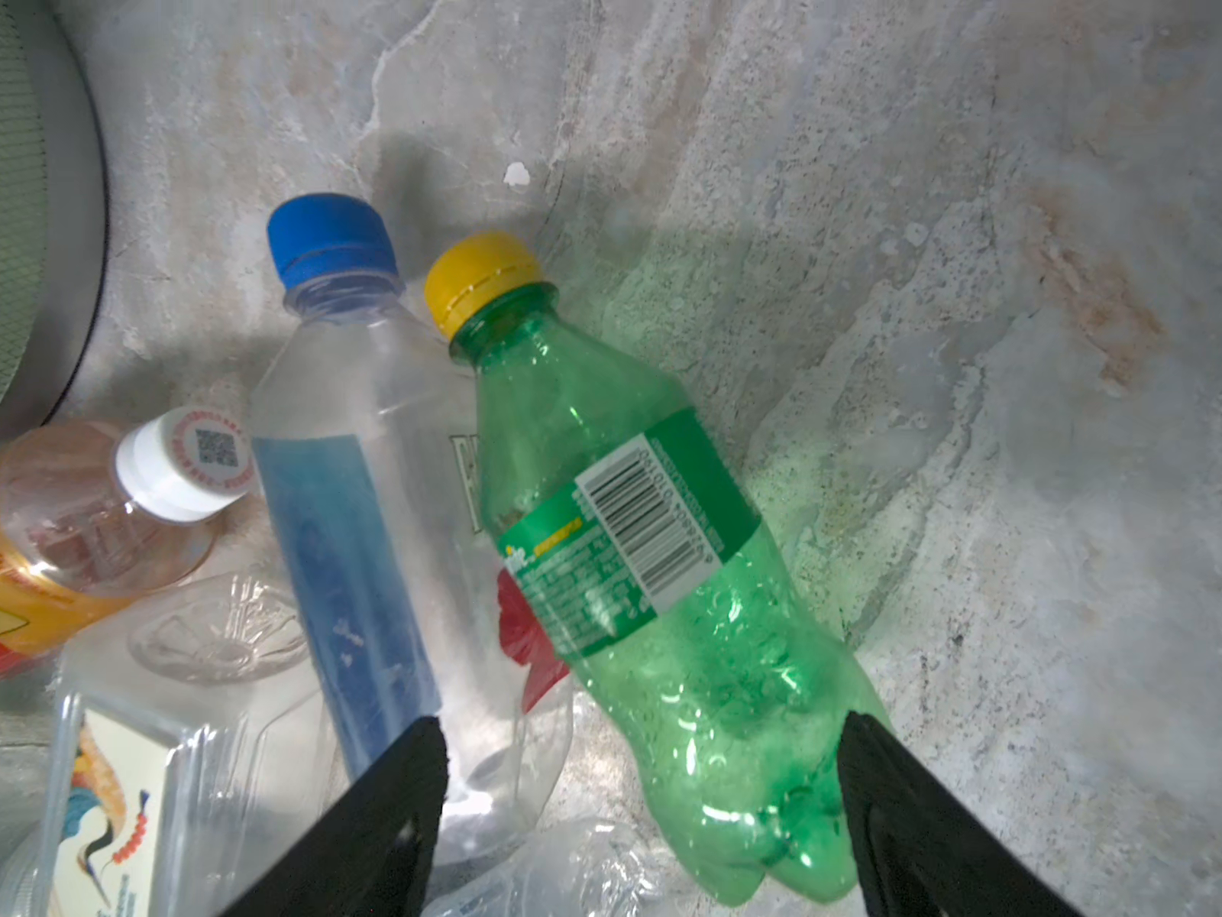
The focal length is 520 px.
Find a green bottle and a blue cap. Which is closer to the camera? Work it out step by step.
Green bottle: pixel (637, 545), depth ≈ 10.5 cm
Blue cap: pixel (326, 231), depth ≈ 13.7 cm
Depths: 10.5 < 13.7
Closer: green bottle
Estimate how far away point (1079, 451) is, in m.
0.14
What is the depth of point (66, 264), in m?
0.18
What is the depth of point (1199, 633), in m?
0.14
